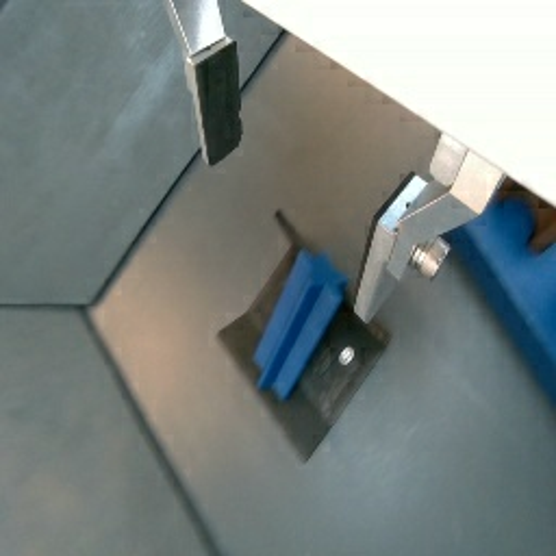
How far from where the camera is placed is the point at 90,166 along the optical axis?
0.378 m

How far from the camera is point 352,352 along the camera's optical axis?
313mm

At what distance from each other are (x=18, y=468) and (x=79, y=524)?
7.1cm

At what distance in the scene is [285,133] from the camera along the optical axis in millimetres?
382

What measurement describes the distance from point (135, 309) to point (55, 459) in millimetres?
137

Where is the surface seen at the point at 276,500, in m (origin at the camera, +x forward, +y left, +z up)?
(0.322, -0.005, -0.159)

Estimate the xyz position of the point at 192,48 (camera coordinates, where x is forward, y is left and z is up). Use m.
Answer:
(0.133, 0.031, 0.068)

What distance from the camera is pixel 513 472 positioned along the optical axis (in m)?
0.274

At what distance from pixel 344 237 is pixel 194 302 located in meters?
0.172

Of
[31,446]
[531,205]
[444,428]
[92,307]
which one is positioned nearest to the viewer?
[531,205]

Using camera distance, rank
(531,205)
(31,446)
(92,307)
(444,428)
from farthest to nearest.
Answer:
1. (92,307)
2. (31,446)
3. (444,428)
4. (531,205)

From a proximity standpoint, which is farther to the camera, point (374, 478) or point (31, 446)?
point (31, 446)

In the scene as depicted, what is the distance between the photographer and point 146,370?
0.383 m

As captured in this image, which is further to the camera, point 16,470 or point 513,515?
point 16,470

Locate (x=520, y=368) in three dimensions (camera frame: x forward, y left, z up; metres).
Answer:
(0.284, -0.210, -0.057)

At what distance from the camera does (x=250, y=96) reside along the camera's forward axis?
40.2 cm

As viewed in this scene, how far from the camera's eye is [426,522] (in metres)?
0.285

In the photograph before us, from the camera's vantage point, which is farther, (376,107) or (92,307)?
(92,307)

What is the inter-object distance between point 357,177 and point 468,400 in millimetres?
188

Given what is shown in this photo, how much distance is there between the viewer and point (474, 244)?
0.270m

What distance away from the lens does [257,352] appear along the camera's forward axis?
0.316 meters

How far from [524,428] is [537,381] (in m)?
0.032

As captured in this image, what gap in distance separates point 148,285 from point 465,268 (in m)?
0.336
